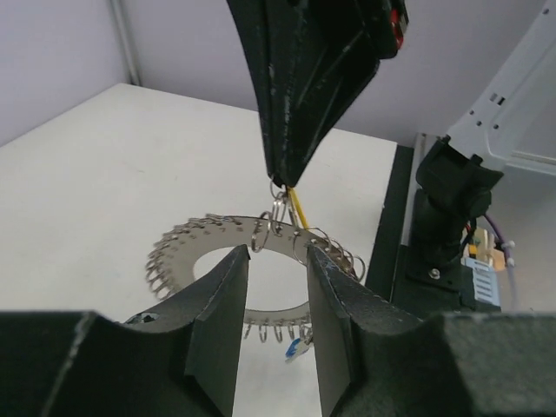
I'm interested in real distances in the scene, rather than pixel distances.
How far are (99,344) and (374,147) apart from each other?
0.700 meters

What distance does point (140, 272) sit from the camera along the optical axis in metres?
0.440

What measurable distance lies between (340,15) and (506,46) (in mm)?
606

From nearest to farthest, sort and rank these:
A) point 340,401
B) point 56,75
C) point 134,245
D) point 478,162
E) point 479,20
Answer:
point 340,401, point 478,162, point 134,245, point 479,20, point 56,75

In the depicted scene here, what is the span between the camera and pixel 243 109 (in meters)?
0.783

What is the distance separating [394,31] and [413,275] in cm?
35.2

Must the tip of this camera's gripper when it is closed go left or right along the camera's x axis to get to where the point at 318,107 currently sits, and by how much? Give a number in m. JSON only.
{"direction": "right", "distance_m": 0.020}

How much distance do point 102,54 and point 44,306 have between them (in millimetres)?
641

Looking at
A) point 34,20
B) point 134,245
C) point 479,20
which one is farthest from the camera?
point 34,20

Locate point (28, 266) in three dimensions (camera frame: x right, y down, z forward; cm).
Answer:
(-32.7, 6.8, 43.8)

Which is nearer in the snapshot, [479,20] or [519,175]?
[479,20]

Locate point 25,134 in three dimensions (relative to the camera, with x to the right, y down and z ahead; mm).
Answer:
(-503, -158, 667)

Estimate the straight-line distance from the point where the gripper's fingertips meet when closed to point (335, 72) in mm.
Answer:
93

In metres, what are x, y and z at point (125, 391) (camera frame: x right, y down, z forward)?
(-0.020, 0.023, 0.045)

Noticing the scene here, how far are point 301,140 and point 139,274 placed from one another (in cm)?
35.3

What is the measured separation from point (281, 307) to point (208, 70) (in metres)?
0.633

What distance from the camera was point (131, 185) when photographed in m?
0.568

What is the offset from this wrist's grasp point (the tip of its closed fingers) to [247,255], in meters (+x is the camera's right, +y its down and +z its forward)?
(-0.013, 0.001, -0.001)

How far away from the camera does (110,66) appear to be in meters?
0.825

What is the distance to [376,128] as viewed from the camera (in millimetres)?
762

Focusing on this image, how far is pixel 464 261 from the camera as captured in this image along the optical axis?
478 millimetres

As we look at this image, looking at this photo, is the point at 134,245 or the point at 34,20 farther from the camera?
the point at 34,20

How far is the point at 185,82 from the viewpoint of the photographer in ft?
2.816

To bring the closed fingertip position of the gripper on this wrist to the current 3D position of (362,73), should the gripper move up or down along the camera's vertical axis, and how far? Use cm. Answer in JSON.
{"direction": "up", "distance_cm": 8.9}

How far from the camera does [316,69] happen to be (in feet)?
0.509

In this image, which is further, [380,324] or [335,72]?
[335,72]

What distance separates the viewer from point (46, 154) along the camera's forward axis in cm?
62.1
